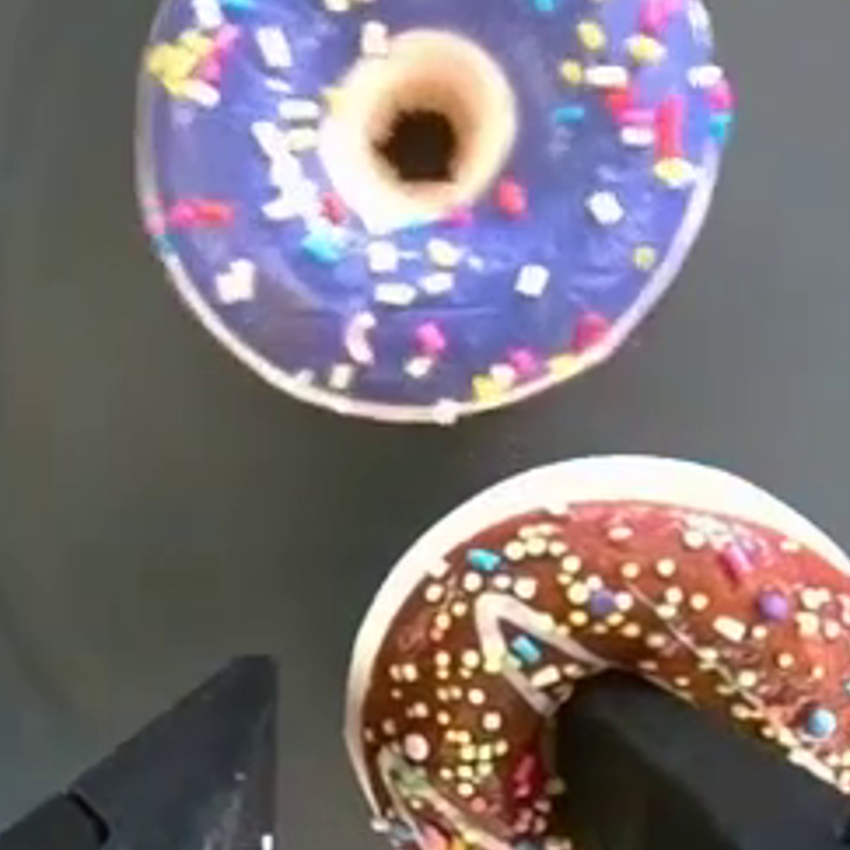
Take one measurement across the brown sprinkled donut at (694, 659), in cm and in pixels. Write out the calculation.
Physical span ~ 4.4 cm
Opposite edges: (373, 807), (846, 556)
Apparent span = sqrt((846 - 373)**2 + (807 - 556)**2) = 535 px
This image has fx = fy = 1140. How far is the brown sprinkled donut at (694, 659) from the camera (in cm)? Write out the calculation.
Depth = focal length * physical span / apparent span = 1140 * 4.4 / 535 = 9.4 cm
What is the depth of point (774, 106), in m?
0.104
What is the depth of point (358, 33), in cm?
8.9
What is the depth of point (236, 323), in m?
0.093
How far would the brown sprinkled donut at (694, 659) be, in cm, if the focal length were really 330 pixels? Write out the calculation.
Depth = focal length * physical span / apparent span = 330 * 4.4 / 535 = 2.7 cm
